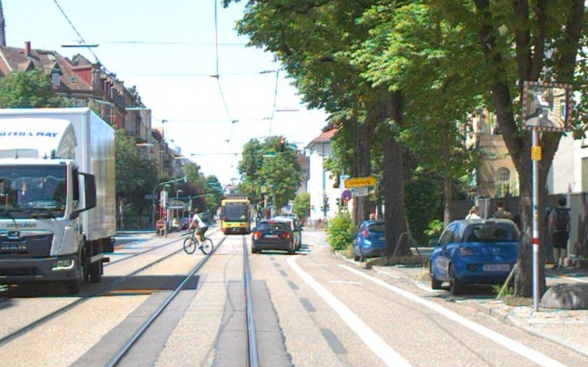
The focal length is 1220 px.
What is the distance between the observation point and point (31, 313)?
1875 centimetres

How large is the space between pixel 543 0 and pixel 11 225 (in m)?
10.6

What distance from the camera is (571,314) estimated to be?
60.2 feet

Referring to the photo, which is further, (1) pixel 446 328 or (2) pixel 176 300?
(2) pixel 176 300

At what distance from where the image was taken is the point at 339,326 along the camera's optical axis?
54.4 ft

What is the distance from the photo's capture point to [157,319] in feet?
57.4

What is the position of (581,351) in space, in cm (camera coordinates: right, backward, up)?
(338, -1429, -188)

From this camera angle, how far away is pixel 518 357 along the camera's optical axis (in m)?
13.4

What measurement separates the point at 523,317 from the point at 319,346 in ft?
17.1

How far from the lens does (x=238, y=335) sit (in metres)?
15.0

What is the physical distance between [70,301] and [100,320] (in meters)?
4.36

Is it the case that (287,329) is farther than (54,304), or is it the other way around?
(54,304)

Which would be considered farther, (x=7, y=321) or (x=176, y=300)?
(x=176, y=300)

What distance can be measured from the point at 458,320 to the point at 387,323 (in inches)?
53.7

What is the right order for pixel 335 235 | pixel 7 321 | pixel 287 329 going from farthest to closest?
pixel 335 235
pixel 7 321
pixel 287 329

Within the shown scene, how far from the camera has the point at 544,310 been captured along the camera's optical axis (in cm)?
1887

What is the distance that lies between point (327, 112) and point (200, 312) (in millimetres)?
41541

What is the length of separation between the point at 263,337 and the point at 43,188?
36.8 ft

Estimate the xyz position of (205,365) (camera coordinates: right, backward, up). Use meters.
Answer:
(-0.88, -12.13, -1.74)

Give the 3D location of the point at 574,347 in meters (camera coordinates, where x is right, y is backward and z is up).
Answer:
(3.35, -14.55, -1.87)

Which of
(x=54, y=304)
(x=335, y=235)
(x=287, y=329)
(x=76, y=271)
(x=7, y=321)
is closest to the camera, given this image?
(x=287, y=329)

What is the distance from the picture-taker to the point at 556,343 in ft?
49.4

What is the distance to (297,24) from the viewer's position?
134 ft
